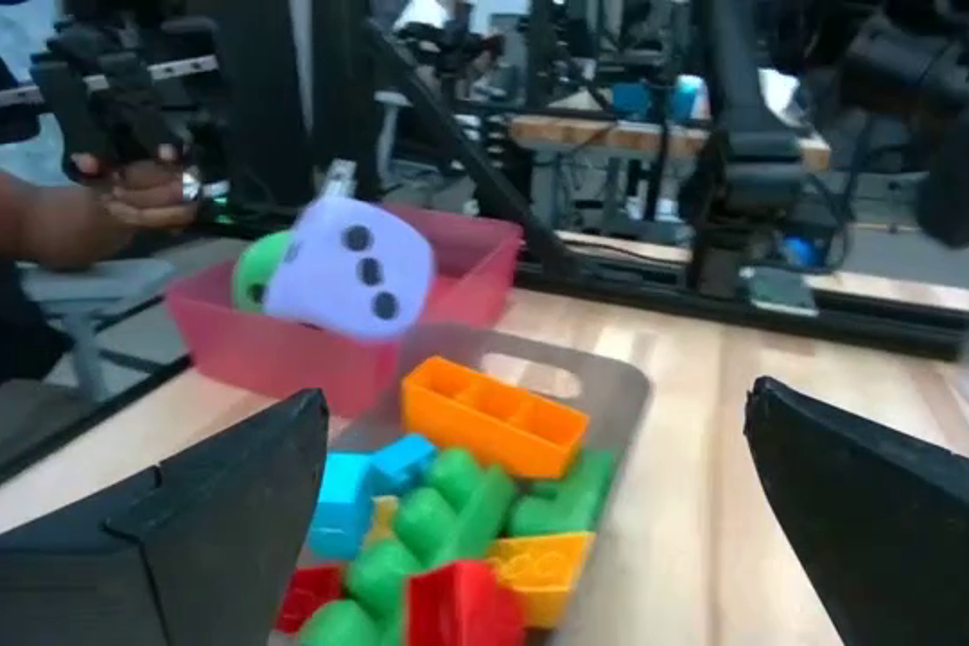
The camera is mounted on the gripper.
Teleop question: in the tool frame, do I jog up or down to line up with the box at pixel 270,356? Down.
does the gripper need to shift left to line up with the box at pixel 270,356 Yes.
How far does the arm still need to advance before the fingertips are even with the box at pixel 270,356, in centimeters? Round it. 26 centimeters.
